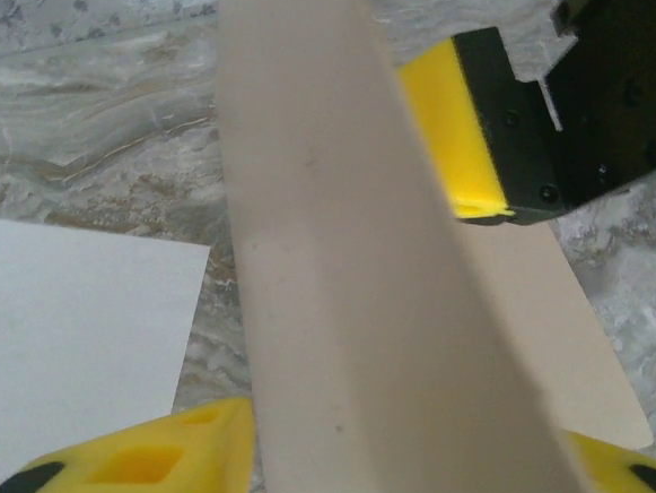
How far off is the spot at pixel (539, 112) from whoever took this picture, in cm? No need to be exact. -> 14 centimetres
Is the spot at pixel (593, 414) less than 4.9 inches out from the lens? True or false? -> false
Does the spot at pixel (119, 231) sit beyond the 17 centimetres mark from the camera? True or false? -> true
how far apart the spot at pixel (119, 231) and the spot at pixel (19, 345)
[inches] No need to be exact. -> 4 inches
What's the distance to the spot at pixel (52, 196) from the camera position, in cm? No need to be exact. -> 32 centimetres
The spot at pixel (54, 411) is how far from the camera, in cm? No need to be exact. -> 25 centimetres
